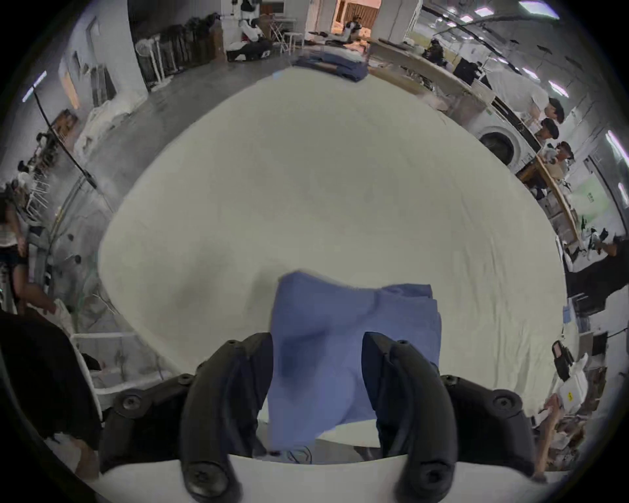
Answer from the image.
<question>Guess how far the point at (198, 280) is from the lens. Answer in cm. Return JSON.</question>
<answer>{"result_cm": 21.0}</answer>
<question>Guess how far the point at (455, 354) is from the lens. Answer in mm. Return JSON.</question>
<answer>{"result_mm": 216}</answer>
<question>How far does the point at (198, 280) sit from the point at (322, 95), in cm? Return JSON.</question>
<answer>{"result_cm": 52.5}</answer>
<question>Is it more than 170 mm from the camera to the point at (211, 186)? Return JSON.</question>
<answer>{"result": true}</answer>
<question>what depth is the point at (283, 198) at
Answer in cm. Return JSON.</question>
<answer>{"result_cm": 26.2}</answer>
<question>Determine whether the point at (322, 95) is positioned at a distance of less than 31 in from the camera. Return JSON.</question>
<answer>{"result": true}</answer>
